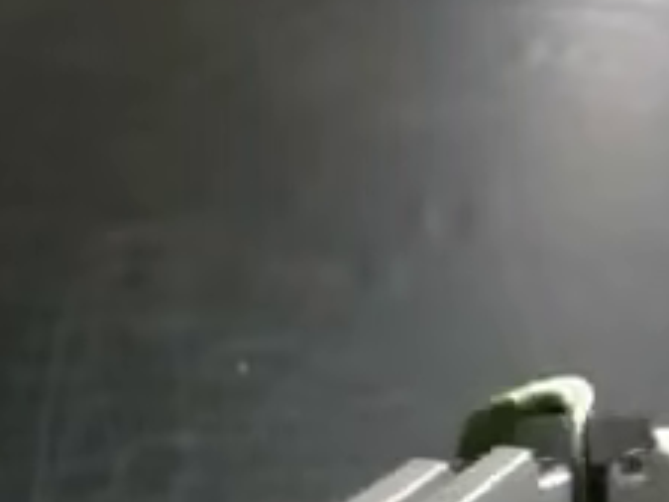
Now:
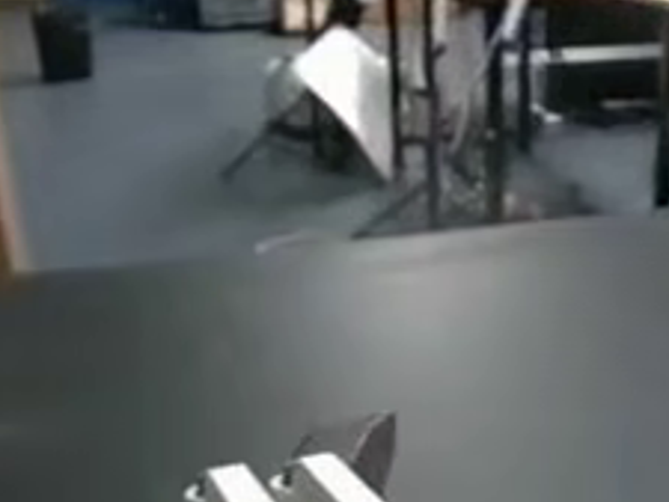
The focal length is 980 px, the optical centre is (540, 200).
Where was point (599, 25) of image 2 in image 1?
out of view
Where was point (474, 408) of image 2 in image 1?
out of view
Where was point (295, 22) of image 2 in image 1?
out of view
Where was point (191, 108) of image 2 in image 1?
out of view
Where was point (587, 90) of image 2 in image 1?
out of view
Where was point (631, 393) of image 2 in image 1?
out of view
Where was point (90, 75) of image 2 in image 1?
out of view
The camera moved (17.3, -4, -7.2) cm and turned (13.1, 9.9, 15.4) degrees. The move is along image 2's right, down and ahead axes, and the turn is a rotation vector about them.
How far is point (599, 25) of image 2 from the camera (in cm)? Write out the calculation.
Same point in image 1: out of view, so can't triangulate
Depth by eye ≈ 419.8 cm
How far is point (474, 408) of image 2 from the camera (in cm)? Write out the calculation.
Same point in image 1: out of view, so can't triangulate
Depth by eye ≈ 47.5 cm
